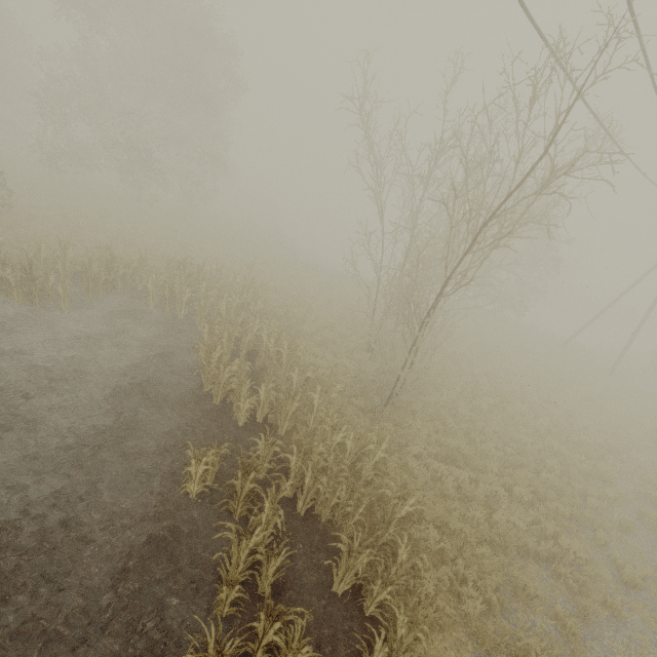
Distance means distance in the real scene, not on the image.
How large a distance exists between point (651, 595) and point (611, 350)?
2973 centimetres

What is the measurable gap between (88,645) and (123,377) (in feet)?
22.1

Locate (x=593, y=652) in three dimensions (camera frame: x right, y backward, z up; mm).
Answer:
(5399, -6684, -6590)

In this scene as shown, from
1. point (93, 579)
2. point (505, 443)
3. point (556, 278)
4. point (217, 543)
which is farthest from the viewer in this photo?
point (556, 278)

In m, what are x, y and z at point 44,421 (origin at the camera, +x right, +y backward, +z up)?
(-6.99, -8.09, -2.29)

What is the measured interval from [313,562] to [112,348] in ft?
30.6

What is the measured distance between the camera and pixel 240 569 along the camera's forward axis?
6.10 meters

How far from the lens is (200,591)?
5914 millimetres

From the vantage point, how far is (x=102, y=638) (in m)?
5.06

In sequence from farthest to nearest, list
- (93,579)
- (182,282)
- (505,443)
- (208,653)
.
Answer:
1. (182,282)
2. (505,443)
3. (93,579)
4. (208,653)

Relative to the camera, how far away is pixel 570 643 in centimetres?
671

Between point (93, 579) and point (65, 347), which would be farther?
point (65, 347)

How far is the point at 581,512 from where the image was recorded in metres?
10.3

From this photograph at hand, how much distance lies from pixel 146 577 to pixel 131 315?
1025 centimetres

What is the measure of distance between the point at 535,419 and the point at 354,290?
14.1 metres

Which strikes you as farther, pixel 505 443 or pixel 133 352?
pixel 505 443

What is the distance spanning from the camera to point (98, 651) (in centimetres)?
492

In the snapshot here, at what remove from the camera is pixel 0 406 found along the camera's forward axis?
8125 millimetres

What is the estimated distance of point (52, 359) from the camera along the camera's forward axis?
10.0 meters

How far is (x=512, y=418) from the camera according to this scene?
14789mm

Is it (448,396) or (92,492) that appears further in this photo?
(448,396)
